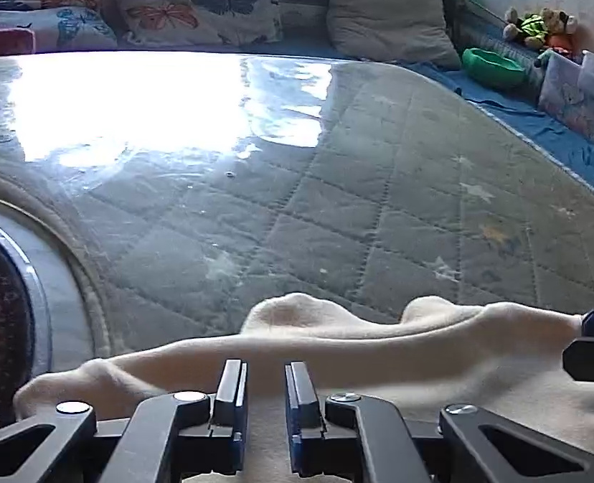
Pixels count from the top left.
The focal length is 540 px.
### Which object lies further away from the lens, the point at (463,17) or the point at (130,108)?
the point at (463,17)

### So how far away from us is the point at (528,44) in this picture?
6.6ft

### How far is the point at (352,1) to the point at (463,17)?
2.1ft

